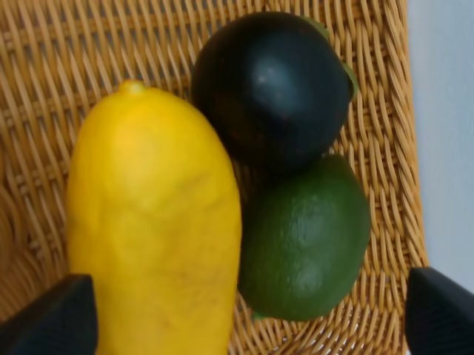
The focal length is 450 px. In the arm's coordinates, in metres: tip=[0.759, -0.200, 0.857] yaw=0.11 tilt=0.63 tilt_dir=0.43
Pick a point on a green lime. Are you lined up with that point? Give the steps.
Green lime: pixel (305, 237)
Going straight down, the gripper lands at: (194, 258)
Error right in the picture: about 0.053 m
Error up in the picture: about -0.005 m (as if seen from straight overhead; perspective puts the point's pixel above the landing spot)
Picture right, in the arm's axes = (cos(yaw), sin(yaw)) = (cos(0.11), sin(0.11)) = (0.994, 0.110)
Picture up, in the arm's axes = (-sin(yaw), cos(yaw)) = (-0.110, 0.994)
Move = error right * picture right + error up * picture up = 0.053 * (0.994, 0.110) + (-0.005) * (-0.110, 0.994) = (0.053, 0.001) m
Target = tip + move = (0.759, -0.200) + (0.053, 0.001) = (0.812, -0.199) m
Length of the move = sqrt(0.053^2 + 0.001^2) = 0.053 m
Lined up (within 0.02 m)? 0.053 >= 0.02, so no
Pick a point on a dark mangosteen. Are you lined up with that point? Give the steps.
Dark mangosteen: pixel (270, 81)
Going straight down, the gripper lands at: (194, 258)
Error right in the picture: about 0.028 m
Error up in the picture: about 0.054 m
Picture right, in the arm's axes = (cos(yaw), sin(yaw)) = (cos(0.11), sin(0.11)) = (0.994, 0.110)
Picture up, in the arm's axes = (-sin(yaw), cos(yaw)) = (-0.110, 0.994)
Move = error right * picture right + error up * picture up = 0.028 * (0.994, 0.110) + 0.054 * (-0.110, 0.994) = (0.022, 0.057) m
Target = tip + move = (0.759, -0.200) + (0.022, 0.057) = (0.781, -0.143) m
Length of the move = sqrt(0.022^2 + 0.057^2) = 0.061 m
Lined up (within 0.02 m)? 0.061 >= 0.02, so no
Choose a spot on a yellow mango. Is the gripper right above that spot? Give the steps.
Yellow mango: pixel (152, 222)
Going straight down, the gripper lands at: (194, 258)
Error right in the picture: about -0.013 m
Error up in the picture: about 0.015 m
Picture right, in the arm's axes = (cos(yaw), sin(yaw)) = (cos(0.11), sin(0.11)) = (0.994, 0.110)
Picture up, in the arm's axes = (-sin(yaw), cos(yaw)) = (-0.110, 0.994)
Move = error right * picture right + error up * picture up = -0.013 * (0.994, 0.110) + 0.015 * (-0.110, 0.994) = (-0.015, 0.013) m
Target = tip + move = (0.759, -0.200) + (-0.015, 0.013) = (0.744, -0.187) m
Length of the move = sqrt((-0.015)^2 + 0.013^2) = 0.01985 m
Lined up (within 0.02 m)? 0.01985 < 0.02, so yes
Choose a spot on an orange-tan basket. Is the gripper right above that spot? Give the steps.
Orange-tan basket: pixel (59, 59)
Going straight down, the gripper lands at: (194, 258)
Error right in the picture: about -0.019 m
Error up in the picture: about 0.061 m
Picture right, in the arm's axes = (cos(yaw), sin(yaw)) = (cos(0.11), sin(0.11)) = (0.994, 0.110)
Picture up, in the arm's axes = (-sin(yaw), cos(yaw)) = (-0.110, 0.994)
Move = error right * picture right + error up * picture up = -0.019 * (0.994, 0.110) + 0.061 * (-0.110, 0.994) = (-0.026, 0.059) m
Target = tip + move = (0.759, -0.200) + (-0.026, 0.059) = (0.733, -0.141) m
Length of the move = sqrt((-0.026)^2 + 0.059^2) = 0.064 m
Lined up (within 0.02 m)? 0.064 >= 0.02, so no
